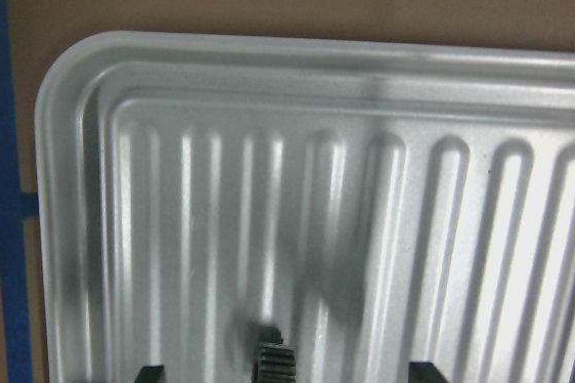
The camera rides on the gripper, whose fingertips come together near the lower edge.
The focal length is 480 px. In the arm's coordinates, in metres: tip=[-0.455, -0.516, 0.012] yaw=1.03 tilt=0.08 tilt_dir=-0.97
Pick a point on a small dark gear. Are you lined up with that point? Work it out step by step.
Small dark gear: at (273, 371)
Going straight down, the gripper lands at: (284, 381)
Offset right in the picture ≈ -0.004 m
Offset up in the picture ≈ 0.005 m
Picture right, in the arm's axes = (cos(yaw), sin(yaw)) = (cos(1.03), sin(1.03)) = (0.515, 0.857)
Picture up, in the arm's axes = (-sin(yaw), cos(yaw)) = (-0.857, 0.515)
Move = offset right × picture right + offset up × picture up = -0.004 × (0.515, 0.857) + 0.005 × (-0.857, 0.515) = (-0.006, -0.001) m
Goal = tip + move = (-0.455, -0.516) + (-0.006, -0.001) = (-0.461, -0.517) m
Length of the move = √((-0.006)² + (-0.001)²) = 0.006 m
Lined up (within 0.02 m)? 0.006 < 0.02, so yes
